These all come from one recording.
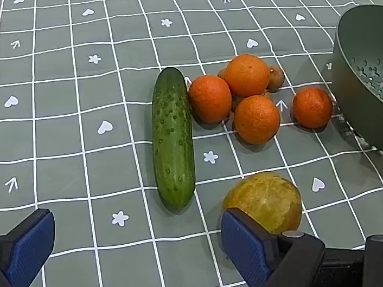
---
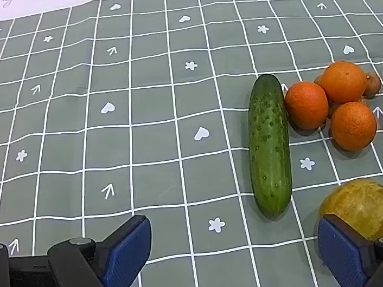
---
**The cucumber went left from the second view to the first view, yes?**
Yes.

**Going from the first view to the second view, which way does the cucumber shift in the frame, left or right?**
Right.

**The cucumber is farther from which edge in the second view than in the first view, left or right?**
Left.

